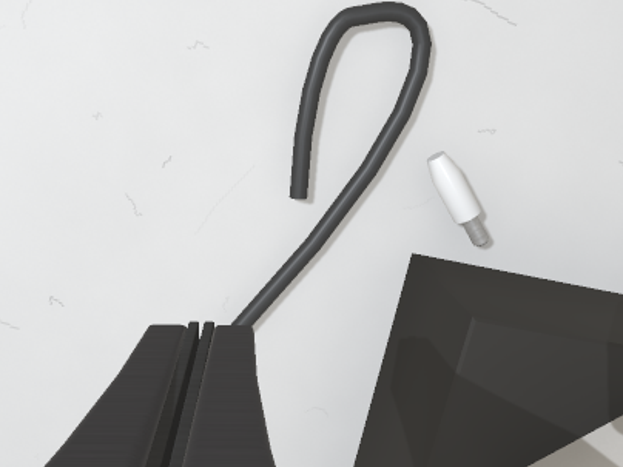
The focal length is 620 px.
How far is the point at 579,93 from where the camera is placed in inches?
7.93

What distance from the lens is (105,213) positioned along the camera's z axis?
0.635ft

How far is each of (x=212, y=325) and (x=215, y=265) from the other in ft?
0.357

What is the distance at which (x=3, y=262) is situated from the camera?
0.194 meters

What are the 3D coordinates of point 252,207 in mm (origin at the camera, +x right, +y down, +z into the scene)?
(-19, -9, 199)

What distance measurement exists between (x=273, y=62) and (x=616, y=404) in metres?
0.134

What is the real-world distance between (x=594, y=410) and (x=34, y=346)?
17.0 cm

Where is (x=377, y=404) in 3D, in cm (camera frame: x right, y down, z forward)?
(2.2, 5.8, 21.4)

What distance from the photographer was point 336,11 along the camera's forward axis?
0.611 ft

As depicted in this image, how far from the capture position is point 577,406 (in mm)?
164

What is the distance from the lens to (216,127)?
191mm

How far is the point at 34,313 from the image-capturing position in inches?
7.85

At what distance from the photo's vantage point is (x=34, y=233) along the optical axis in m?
0.193

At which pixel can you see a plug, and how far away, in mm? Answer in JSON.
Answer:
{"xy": [457, 196], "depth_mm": 196}

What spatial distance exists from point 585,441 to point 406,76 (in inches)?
4.51
